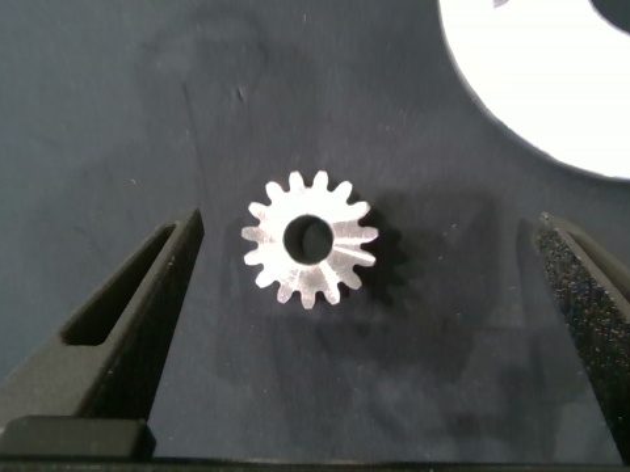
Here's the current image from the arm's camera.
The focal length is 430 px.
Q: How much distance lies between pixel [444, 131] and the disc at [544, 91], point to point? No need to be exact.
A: 35 mm
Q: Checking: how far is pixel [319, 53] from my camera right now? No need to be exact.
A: 155 mm
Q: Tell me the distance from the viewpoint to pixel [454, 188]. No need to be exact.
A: 149 mm
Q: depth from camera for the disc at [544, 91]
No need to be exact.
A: 138 mm
